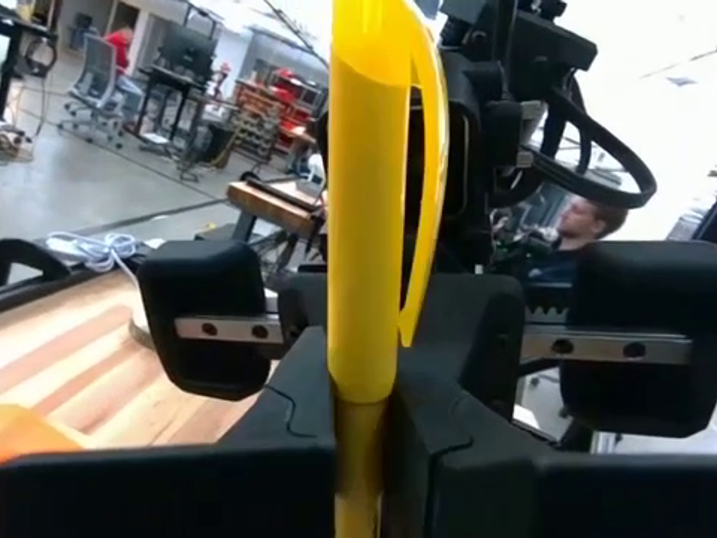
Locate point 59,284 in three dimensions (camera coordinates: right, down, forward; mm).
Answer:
(-386, 20, 591)

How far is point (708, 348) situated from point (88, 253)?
2.307ft

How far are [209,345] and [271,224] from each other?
1.92 meters

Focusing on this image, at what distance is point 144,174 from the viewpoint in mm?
5212

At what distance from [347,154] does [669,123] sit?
15.655 ft

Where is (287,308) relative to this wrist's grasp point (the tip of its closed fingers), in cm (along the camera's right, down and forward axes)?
(-2.5, -0.7, 4.7)

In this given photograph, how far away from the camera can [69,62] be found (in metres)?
4.81

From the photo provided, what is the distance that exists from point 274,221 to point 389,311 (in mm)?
1830

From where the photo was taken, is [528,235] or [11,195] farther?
[11,195]

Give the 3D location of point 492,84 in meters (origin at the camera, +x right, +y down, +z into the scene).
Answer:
(0.049, -0.069, 0.185)

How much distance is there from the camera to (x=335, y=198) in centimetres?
7.4

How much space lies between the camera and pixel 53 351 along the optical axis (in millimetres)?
485

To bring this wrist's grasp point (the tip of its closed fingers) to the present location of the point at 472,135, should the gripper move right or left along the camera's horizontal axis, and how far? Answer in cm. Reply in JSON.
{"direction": "right", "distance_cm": 3.6}

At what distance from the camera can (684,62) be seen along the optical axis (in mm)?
3875

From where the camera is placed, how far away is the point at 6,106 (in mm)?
4138

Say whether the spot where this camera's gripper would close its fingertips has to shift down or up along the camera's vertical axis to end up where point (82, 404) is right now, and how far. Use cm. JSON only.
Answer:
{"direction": "down", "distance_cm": 10.8}

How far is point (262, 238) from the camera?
6.743ft

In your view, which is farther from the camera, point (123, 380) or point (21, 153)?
point (21, 153)

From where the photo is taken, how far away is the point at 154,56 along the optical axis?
4878 millimetres

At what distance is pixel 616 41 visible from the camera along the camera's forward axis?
3.96 metres

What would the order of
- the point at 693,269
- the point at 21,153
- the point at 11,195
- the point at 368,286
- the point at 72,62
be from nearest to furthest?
1. the point at 368,286
2. the point at 693,269
3. the point at 11,195
4. the point at 21,153
5. the point at 72,62

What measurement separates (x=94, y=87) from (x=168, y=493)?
5.89 metres

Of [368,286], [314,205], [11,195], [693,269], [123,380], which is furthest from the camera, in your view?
[11,195]

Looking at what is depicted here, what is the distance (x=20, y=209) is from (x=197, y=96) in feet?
8.02

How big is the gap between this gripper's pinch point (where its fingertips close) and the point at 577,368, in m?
0.10

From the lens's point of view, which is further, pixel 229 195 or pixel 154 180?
pixel 154 180

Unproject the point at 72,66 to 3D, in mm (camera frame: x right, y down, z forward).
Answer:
(-2997, -2123, 4822)
